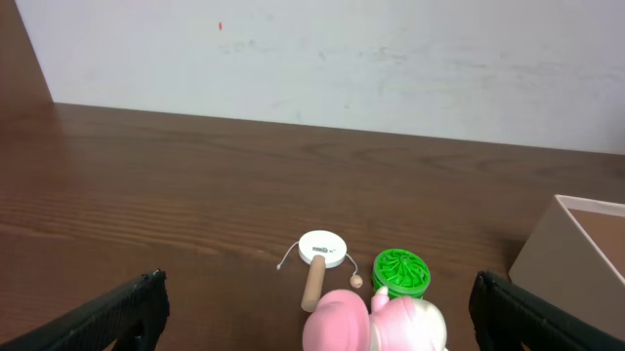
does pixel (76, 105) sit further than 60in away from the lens No.
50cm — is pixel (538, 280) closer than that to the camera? Yes.
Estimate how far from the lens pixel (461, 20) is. 49.6cm.
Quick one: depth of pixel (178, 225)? 35.6cm.
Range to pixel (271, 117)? 61.2cm.
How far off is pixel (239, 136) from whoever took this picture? 55.7cm.
